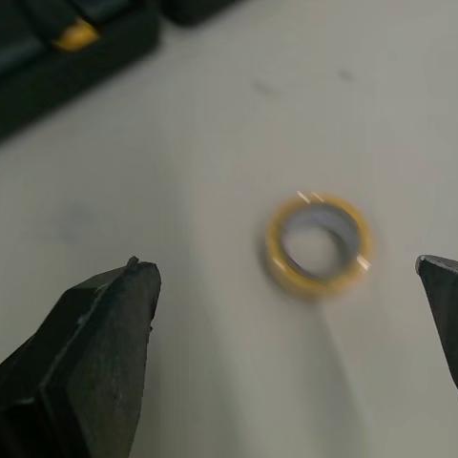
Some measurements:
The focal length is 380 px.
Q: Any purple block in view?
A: Nope
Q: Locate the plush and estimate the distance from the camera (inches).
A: No plush in view, so I can't say.
